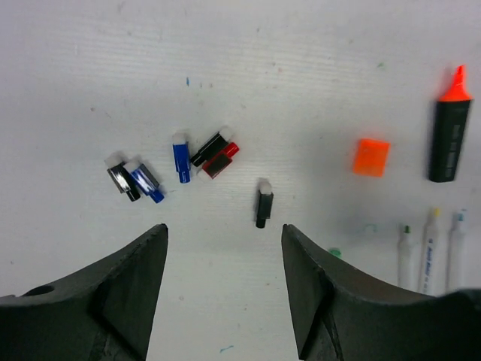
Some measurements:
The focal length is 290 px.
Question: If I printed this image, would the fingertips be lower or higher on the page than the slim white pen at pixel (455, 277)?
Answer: Higher.

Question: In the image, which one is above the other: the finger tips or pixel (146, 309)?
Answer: The finger tips.

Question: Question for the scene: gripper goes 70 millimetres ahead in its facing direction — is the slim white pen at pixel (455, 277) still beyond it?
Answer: No.

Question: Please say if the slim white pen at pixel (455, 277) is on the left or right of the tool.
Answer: Right.

